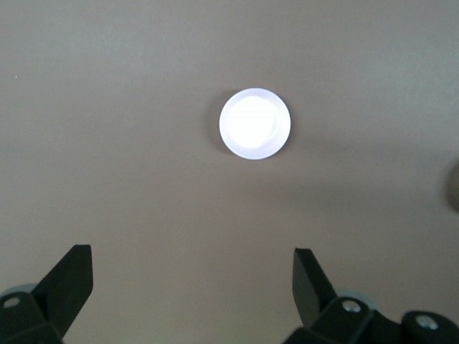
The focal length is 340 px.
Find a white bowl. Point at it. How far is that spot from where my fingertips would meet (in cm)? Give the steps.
Where the fingertips would meet: pixel (193, 268), depth ≈ 16.4 cm
White bowl: pixel (255, 123), depth ≈ 62.1 cm
Forward = object depth - fingertip depth = 62.1 - 16.4 = 45.7 cm
Right of the fingertips ≈ 8.4 cm
Down from the fingertips ≈ -9.1 cm
Total distance = √(forward² + right² + down²) = √(45.7² + 8.4² + (-9.1)²) = 47.3 cm
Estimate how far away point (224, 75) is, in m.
0.615
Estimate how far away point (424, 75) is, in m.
0.595
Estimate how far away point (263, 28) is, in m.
0.600
